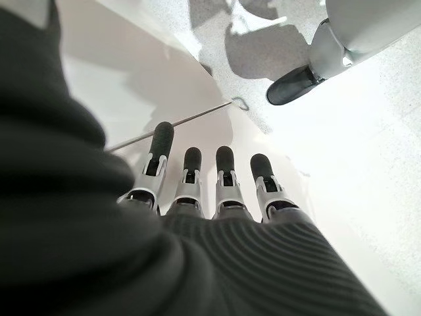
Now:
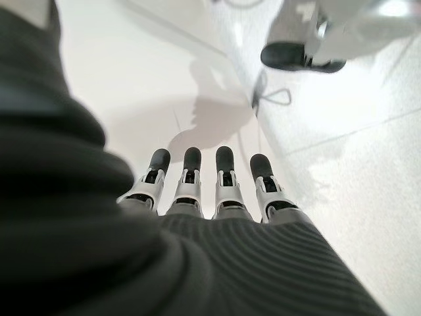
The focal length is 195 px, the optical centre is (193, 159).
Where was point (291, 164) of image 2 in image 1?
[322, 181]
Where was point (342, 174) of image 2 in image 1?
[375, 177]
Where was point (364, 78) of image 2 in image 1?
[367, 87]
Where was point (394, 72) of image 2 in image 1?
[393, 74]
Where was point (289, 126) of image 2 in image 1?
[309, 146]
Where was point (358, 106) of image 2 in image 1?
[370, 113]
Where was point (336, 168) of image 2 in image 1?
[368, 174]
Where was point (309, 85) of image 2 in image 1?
[316, 106]
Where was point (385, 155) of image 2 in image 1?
[409, 149]
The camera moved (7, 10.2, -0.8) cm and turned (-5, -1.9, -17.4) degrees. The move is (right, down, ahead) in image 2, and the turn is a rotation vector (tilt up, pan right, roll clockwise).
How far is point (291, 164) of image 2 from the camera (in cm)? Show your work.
Match in image 1: (322, 181)
Lens distortion: small
Corrected for the turn = (322, 181) rotated by (5, 1.9, 17.4) degrees = (319, 203)
Disparity in y = 203 - 164 = 39 px
Pixels from centre = 203 - 159 = 44 px
Depth = (focal length * move down - pixels from centre * move ahead) / disparity = (195 * 10.2 - 44 * (-0.8)) / 39 = (1989 - (-35.2)) / 39 = 2024.2 / 39 = 51.9 cm
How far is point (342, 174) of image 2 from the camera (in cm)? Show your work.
Match in image 1: (375, 177)
Lens distortion: small
Corrected for the turn = (375, 177) rotated by (5, 1.9, 17.4) degrees = (373, 216)
Disparity in y = 216 - 174 = 42 px
Pixels from centre = 216 - 159 = 57 px
Depth = (focal length * move down - pixels from centre * move ahead) / disparity = (195 * 10.2 - 57 * (-0.8)) / 42 = (1989 - (-45.6)) / 42 = 2034.6 / 42 = 48.4 cm
